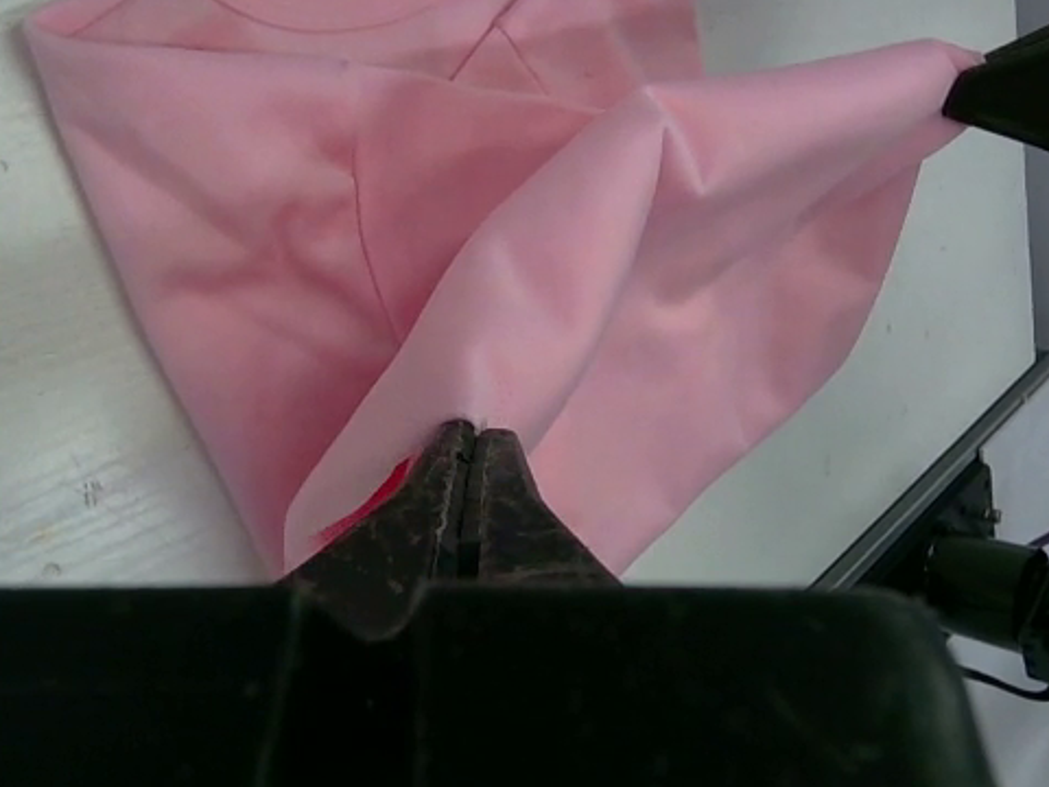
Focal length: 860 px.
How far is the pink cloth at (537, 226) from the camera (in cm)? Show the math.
Real span ≈ 24.2 cm
Endpoints: (133, 300), (924, 156)
Span in pixels = √((924 − 133)² + (300 − 156)²) = 804 px
Depth = focal length × real span ÷ span in pixels = 860 × 24.2 ÷ 804 = 25.9 cm
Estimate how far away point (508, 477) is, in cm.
11.5
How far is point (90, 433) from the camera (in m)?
0.212
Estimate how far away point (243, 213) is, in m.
0.225
